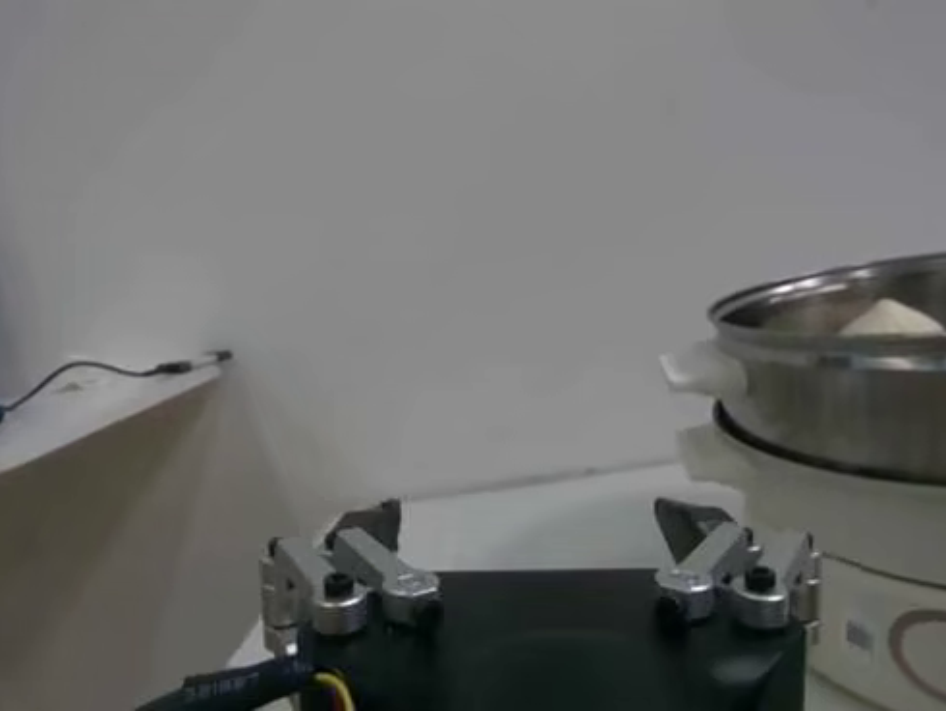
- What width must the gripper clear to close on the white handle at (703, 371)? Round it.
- ~2 in
